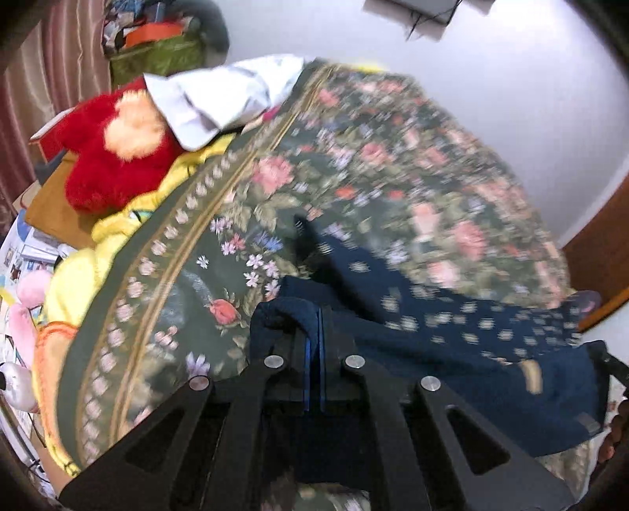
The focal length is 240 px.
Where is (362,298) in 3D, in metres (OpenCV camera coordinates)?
(0.032, 0.031, 0.164)

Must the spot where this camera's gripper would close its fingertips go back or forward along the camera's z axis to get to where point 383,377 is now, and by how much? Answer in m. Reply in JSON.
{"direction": "back", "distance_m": 0.063}

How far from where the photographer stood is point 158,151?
27.4 cm

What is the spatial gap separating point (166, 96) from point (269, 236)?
31.5 cm

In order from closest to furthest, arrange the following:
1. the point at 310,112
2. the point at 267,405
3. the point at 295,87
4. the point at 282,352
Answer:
the point at 267,405
the point at 282,352
the point at 310,112
the point at 295,87

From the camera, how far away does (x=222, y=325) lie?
15.3cm

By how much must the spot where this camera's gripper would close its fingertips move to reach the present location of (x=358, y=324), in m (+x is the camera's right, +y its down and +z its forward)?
(0.026, 0.008, 0.009)

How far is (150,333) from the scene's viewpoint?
0.123 meters

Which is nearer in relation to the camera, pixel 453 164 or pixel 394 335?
pixel 394 335

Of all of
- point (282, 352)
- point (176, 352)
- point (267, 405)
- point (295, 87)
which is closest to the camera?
point (267, 405)

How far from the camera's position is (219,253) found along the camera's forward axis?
182 millimetres

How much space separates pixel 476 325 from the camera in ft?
0.623

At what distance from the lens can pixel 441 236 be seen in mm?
270

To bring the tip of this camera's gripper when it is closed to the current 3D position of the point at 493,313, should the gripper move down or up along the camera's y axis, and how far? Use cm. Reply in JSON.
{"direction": "down", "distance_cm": 3.1}

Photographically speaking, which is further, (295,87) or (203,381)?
(295,87)

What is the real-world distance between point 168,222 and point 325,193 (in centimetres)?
17.1

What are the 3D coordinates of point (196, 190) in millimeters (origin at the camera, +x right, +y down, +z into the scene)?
(-113, -59, 204)

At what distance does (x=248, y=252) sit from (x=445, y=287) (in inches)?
8.21

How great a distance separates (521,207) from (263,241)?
1.755 feet

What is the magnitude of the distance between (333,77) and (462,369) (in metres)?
0.594

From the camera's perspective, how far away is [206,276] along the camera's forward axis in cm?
16.4

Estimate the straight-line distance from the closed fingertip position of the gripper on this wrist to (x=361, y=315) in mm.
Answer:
49

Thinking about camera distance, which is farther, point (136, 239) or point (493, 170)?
point (493, 170)

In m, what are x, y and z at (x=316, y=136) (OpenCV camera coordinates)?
(0.002, -0.183, 0.347)

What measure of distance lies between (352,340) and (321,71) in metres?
0.604

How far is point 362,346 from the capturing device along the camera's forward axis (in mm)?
132

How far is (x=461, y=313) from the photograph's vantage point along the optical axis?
19.7cm
